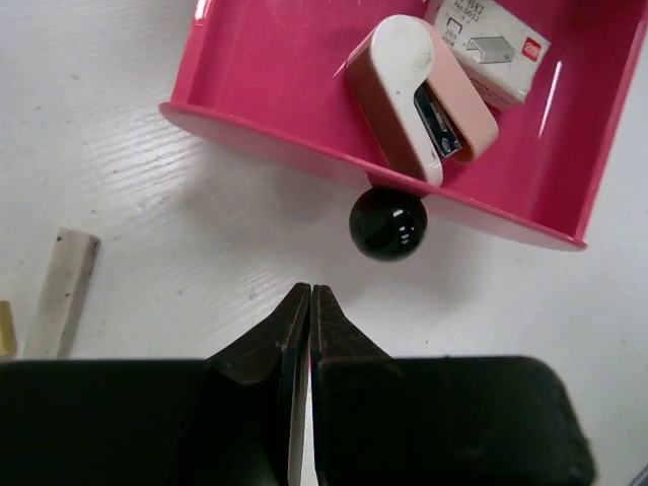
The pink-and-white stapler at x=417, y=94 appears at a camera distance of 15.2 cm.
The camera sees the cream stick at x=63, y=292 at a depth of 15.7 cm.
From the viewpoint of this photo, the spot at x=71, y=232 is 16.0 cm away.
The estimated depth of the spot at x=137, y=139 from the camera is 18.9 cm.
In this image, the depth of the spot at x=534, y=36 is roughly 16.7 cm.
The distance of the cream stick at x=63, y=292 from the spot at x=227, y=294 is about 6.8 cm.
